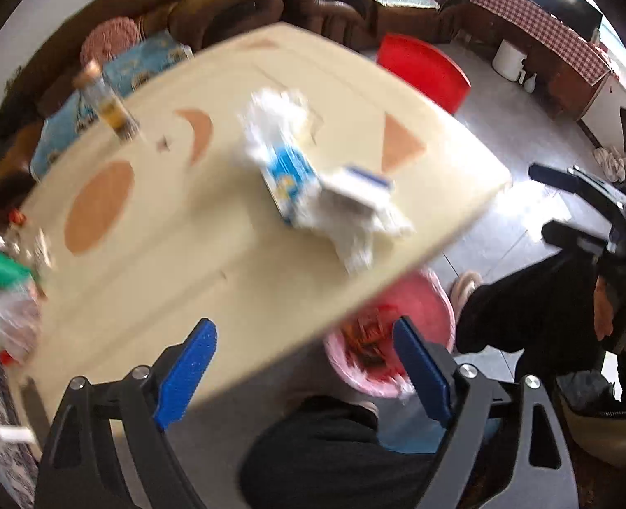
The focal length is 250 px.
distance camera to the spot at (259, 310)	11 in
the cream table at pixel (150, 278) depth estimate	11 in
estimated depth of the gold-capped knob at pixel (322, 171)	gold-capped knob not found
